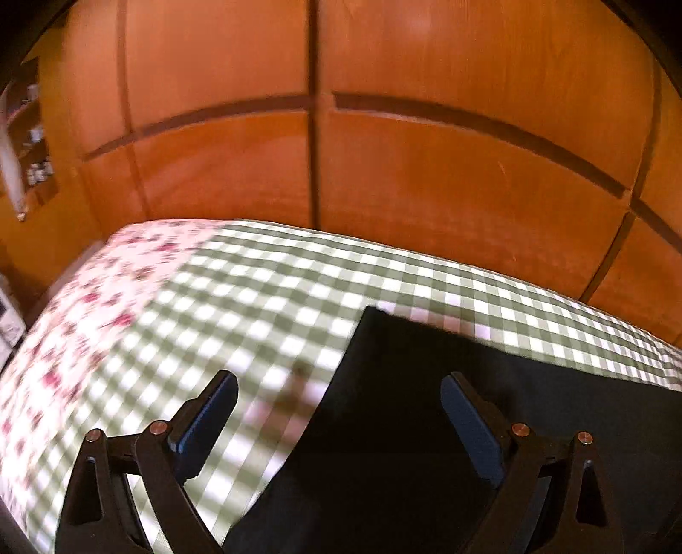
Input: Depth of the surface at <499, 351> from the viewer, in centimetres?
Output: 16.3 centimetres
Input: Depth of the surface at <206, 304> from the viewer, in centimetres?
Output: 20.1 centimetres
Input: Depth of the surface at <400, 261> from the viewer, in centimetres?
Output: 24.5 centimetres
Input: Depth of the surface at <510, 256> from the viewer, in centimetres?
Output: 25.2 centimetres
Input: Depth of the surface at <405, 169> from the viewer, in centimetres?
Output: 22.8 centimetres
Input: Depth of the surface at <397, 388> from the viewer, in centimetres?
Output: 14.8 centimetres
